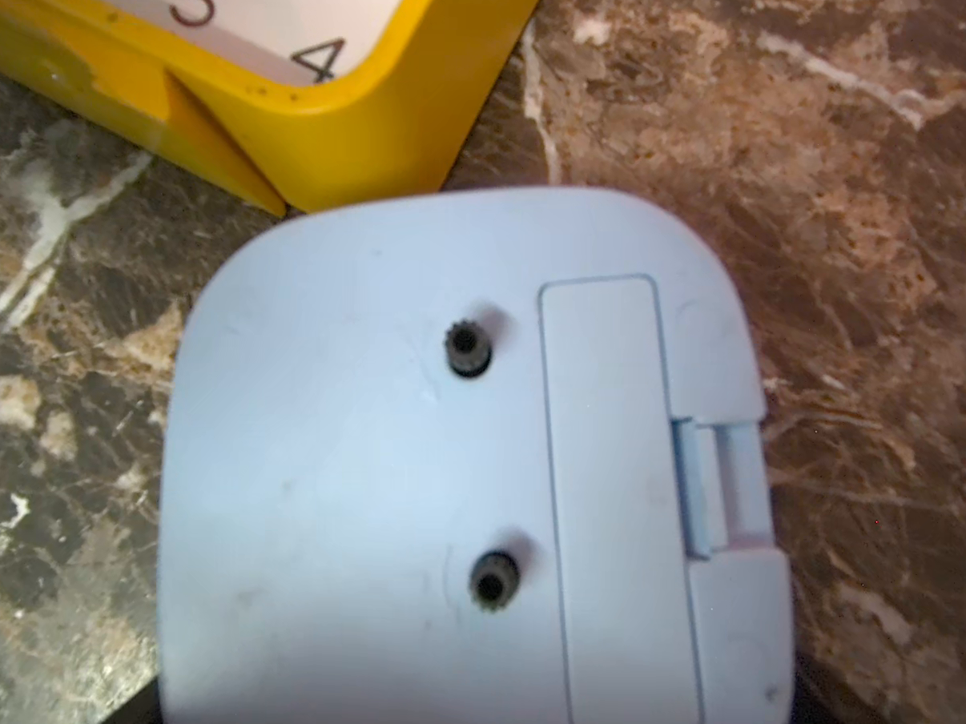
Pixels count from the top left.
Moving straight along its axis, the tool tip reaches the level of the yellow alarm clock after 60 mm.
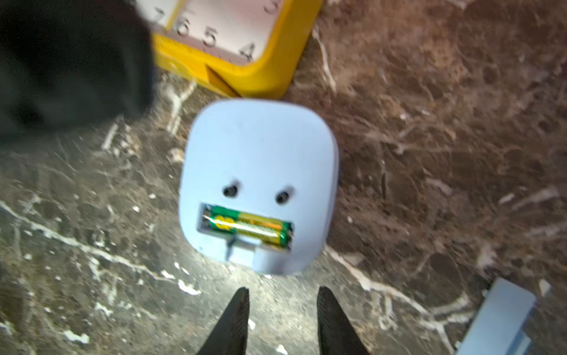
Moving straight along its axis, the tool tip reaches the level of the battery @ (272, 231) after 24 mm.
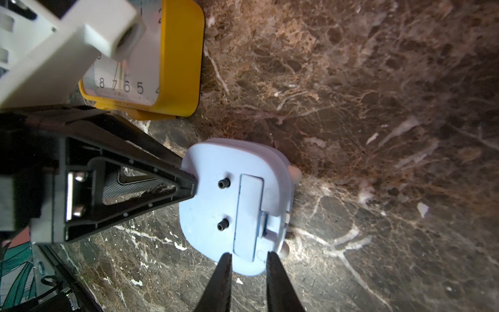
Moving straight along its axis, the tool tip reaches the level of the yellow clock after 116 mm.
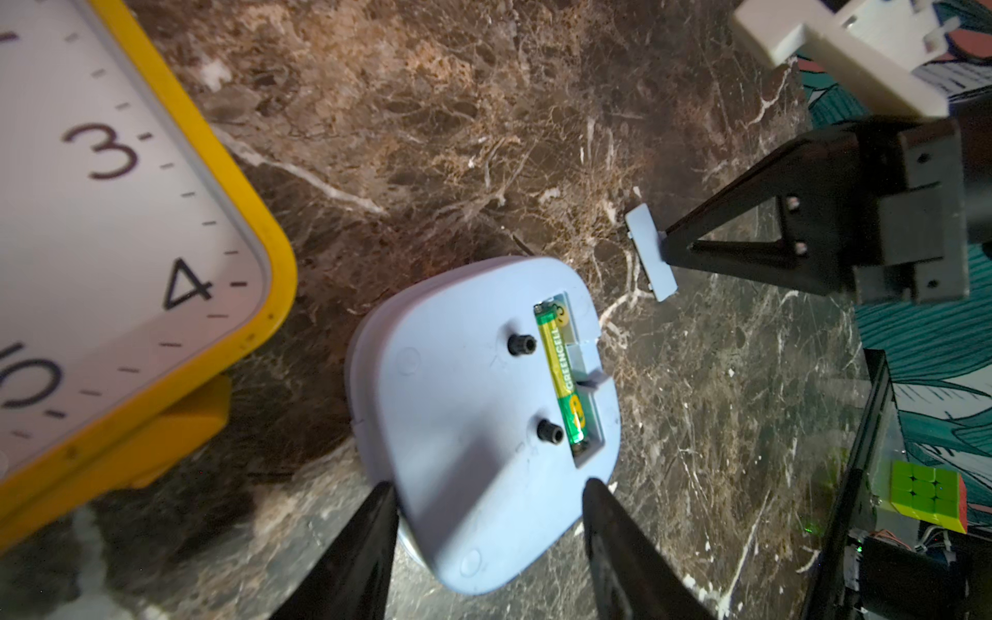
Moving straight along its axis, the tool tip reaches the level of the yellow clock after 8 mm.
